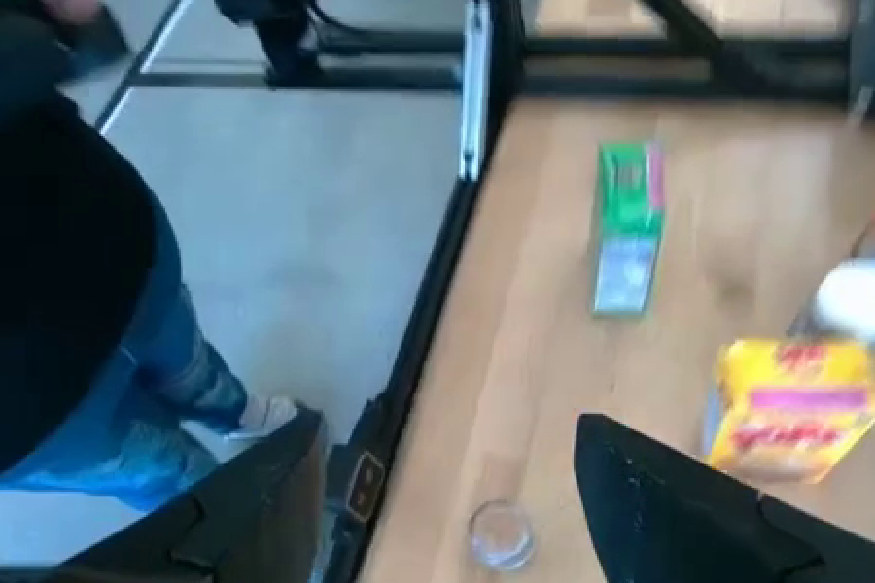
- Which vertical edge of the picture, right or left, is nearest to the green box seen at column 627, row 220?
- Right
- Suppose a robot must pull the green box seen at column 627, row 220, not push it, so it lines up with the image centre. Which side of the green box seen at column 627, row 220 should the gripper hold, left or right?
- Left
